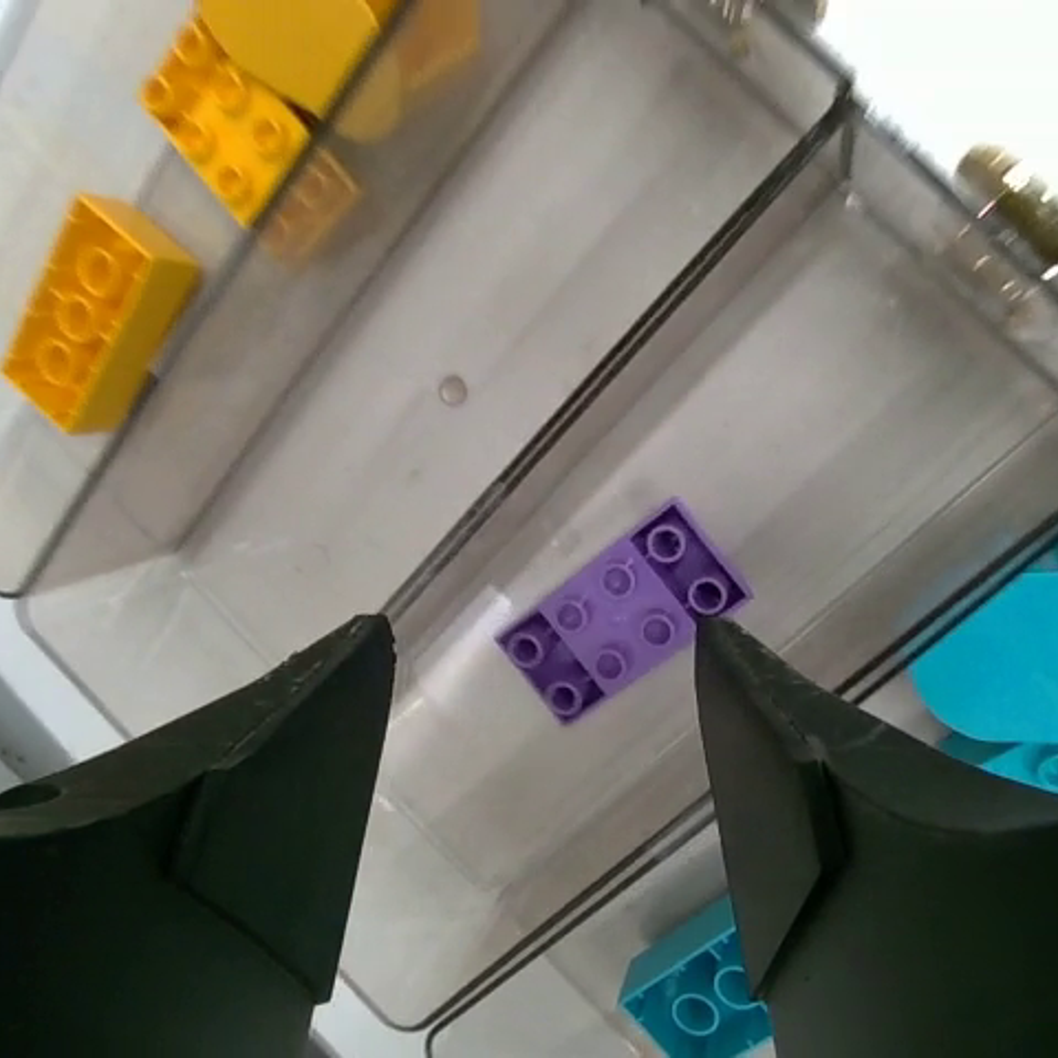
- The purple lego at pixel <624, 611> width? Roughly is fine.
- 31mm
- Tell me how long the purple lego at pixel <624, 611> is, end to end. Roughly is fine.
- 61mm
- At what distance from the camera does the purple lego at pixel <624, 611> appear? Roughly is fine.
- 221mm
